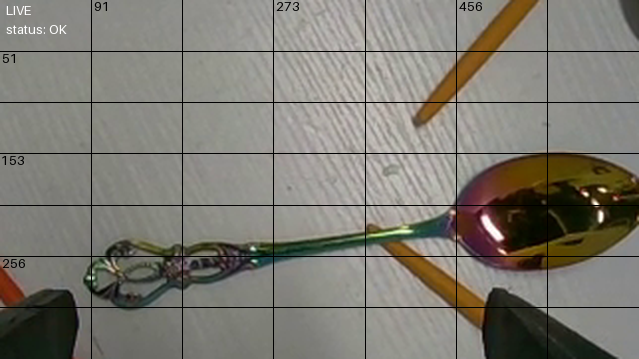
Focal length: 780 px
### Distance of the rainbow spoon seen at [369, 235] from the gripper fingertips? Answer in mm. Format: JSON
{"value_mm": 150}

